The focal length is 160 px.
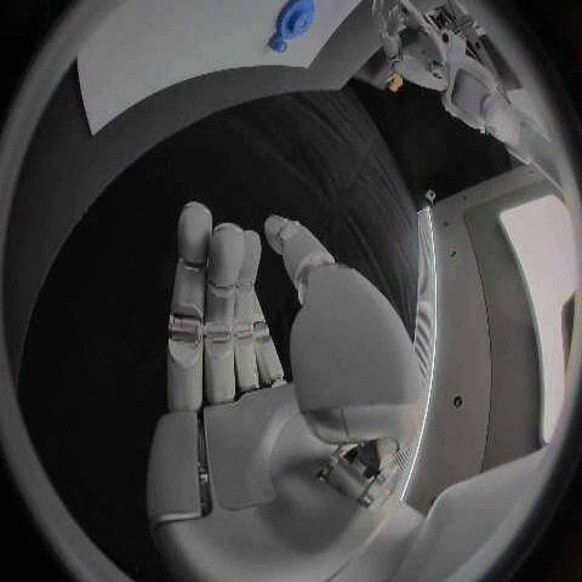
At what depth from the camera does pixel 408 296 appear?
146.6 cm

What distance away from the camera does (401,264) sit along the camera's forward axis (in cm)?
144.3

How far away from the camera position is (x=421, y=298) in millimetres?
1700
